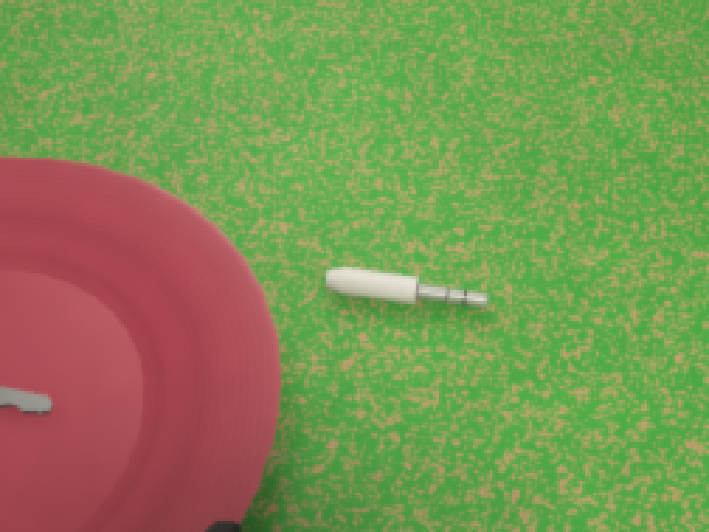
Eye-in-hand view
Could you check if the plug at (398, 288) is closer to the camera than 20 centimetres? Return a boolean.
false
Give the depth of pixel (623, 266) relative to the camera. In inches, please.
17.4 inches
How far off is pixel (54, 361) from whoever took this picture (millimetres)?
423 millimetres
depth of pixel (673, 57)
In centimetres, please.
52.5 centimetres
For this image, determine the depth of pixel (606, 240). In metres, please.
0.452 metres
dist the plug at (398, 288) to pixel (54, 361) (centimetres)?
13.8 centimetres
